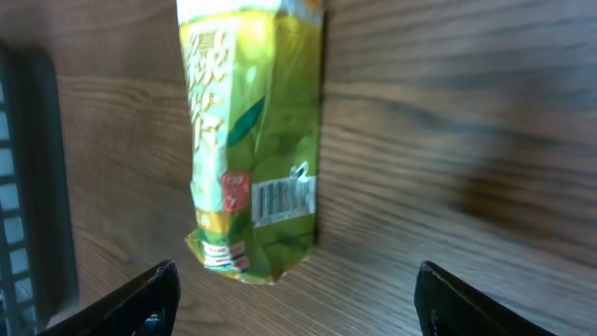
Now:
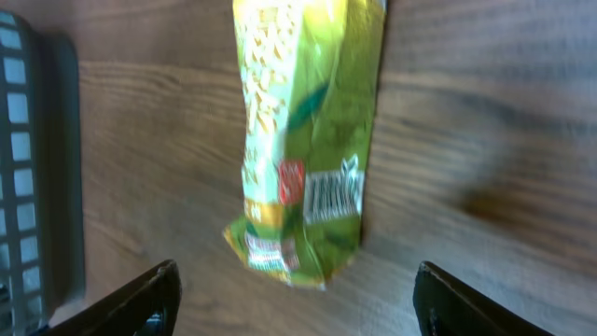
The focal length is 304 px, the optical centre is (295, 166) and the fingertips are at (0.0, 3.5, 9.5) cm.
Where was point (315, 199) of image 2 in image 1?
[265, 205]
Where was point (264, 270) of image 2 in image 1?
[219, 271]
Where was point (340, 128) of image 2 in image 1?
[284, 139]
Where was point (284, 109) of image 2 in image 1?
[223, 127]
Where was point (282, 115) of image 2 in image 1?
[221, 132]
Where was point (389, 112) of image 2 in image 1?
[333, 120]
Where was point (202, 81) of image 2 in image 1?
[170, 94]
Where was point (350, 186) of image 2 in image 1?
[301, 190]
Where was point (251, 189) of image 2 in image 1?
[199, 200]
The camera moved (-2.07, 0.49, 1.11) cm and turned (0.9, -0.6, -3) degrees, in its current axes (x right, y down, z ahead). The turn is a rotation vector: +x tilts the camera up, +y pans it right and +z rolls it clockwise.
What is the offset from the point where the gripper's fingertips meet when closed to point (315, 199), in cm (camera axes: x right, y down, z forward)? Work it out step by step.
In image 1: (265, 205)
Lens distortion: small
Without the rotation = (265, 205) rotated by (-0.9, 0.6, 3) degrees = (266, 208)
Parallax in x = 266 - 315 = -49 px
Pixels from centre = 266 - 295 = -29 px
Depth = (focal length * move right - pixels from centre * move ahead) / parallax = (304 * (-2.07) - (-29) * 1.11) / (-49) = (-629.28 - (-32.19)) / (-49) = -597.09 / (-49) = 12.2 cm
Right of the camera = (x - centre x) * depth / focal length = (315 - 295) * 12.2 / 304 = 0.8 cm
Down from the camera = (y - centre y) * depth / focal length = (199 - 166) * 12.2 / 304 = 1.3 cm
From the fingertips = (right, down, depth) - fingertips = (0.8, 1.3, 12.2) - (0.0, 3.5, 9.5) = (0.8, -2.2, 2.7) cm
Between the fingers? no
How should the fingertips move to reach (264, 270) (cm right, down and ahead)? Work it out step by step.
In image 1: (219, 271)
Lens distortion: small
Without the rotation = (219, 271) rotated by (-0.9, 0.6, 3) degrees = (216, 272)
Parallax in x = 216 - 264 = -48 px
Pixels from centre = 216 - 295 = -79 px
Depth = (focal length * move right - pixels from centre * move ahead) / parallax = (304 * (-2.07) - (-79) * 1.11) / (-48) = (-629.28 - (-87.69)) / (-48) = -541.59 / (-48) = 11.3 cm
Right of the camera = (x - centre x) * depth / focal length = (264 - 295) * 11.3 / 304 = -1.2 cm
Down from the camera = (y - centre y) * depth / focal length = (270 - 166) * 11.3 / 304 = 3.9 cm
From the fingertips = (right, down, depth) - fingertips = (-1.2, 3.9, 11.3) - (0.0, 3.5, 9.5) = (-1.2, 0.4, 1.8) cm
Between the fingers? maybe
